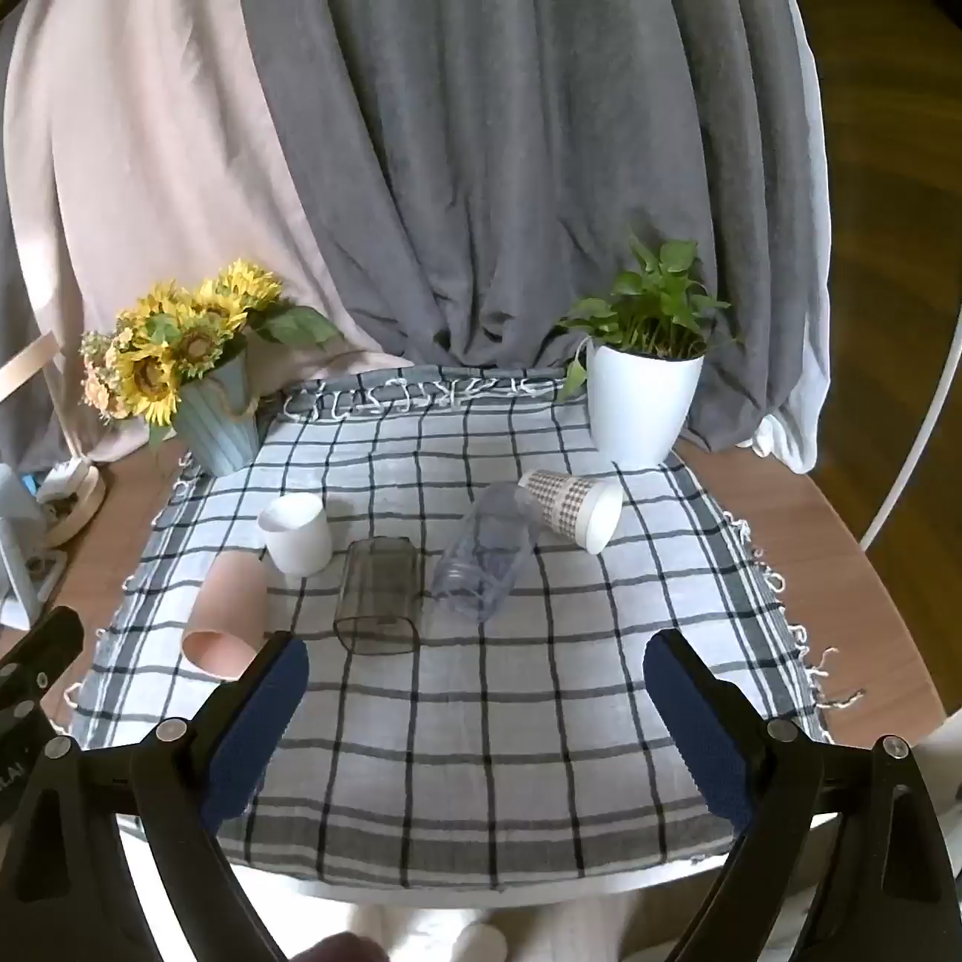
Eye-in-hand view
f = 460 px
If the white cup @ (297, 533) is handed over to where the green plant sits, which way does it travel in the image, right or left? right
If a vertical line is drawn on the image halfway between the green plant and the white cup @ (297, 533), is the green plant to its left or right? right
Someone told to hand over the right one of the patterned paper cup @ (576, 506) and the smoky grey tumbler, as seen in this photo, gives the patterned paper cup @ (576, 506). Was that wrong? no
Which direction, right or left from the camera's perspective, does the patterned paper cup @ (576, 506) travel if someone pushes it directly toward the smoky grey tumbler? left
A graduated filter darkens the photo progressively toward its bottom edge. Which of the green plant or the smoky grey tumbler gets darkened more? the smoky grey tumbler
